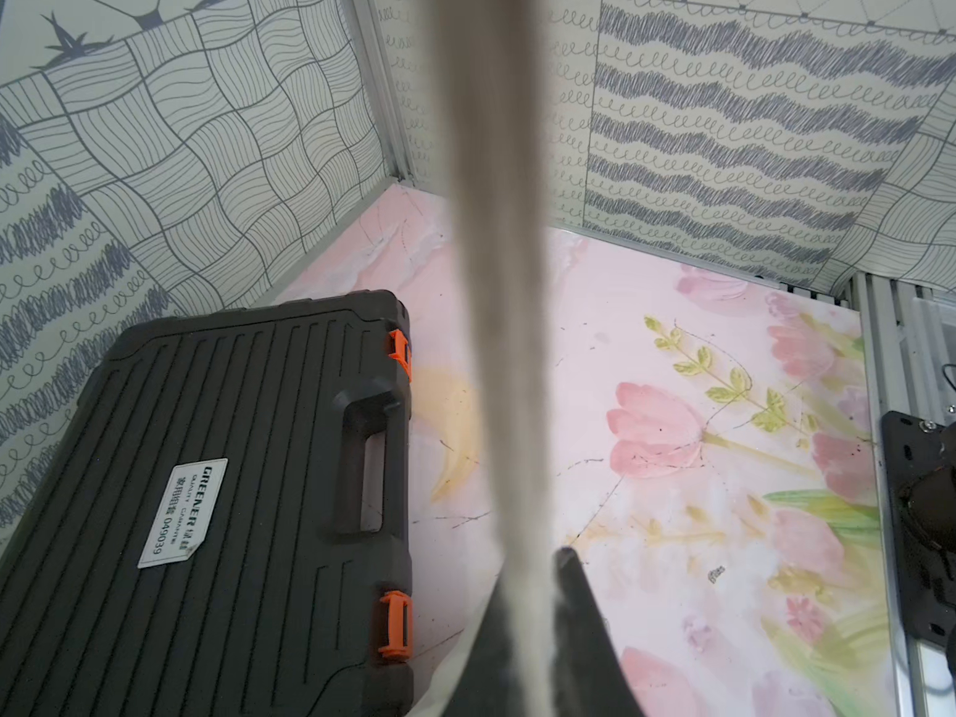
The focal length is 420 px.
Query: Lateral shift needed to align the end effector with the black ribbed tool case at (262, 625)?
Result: 0.179 m left.
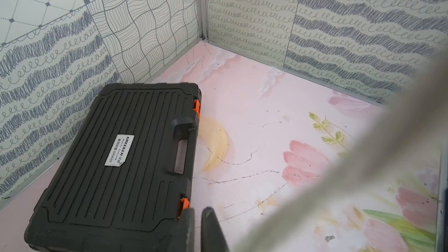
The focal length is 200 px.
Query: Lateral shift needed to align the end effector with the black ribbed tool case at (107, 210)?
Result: 0.156 m left.
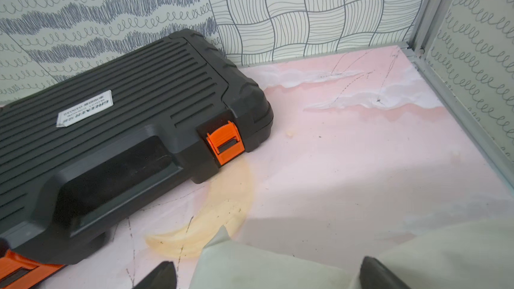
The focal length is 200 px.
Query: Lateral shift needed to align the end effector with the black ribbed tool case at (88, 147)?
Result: 0.198 m left.
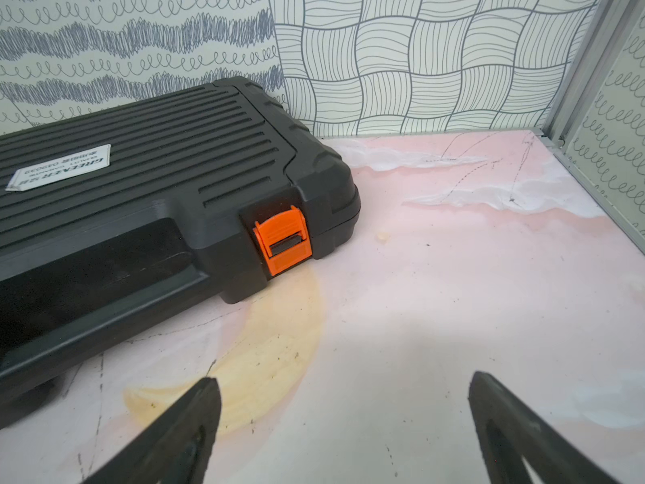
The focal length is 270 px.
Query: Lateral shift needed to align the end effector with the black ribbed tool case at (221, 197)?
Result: 0.086 m left.
